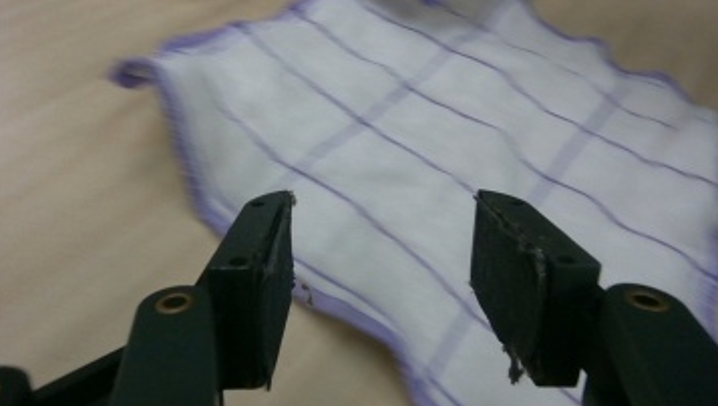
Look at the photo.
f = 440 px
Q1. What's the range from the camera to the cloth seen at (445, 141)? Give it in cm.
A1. About 21.9 cm.

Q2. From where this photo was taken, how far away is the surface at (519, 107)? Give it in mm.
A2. About 245 mm.

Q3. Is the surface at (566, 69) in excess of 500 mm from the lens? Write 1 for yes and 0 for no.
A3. 0

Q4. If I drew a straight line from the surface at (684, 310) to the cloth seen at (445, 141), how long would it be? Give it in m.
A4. About 0.161 m.

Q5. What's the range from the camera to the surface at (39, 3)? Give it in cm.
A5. About 23.0 cm.

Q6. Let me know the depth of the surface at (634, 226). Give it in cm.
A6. About 20.8 cm.

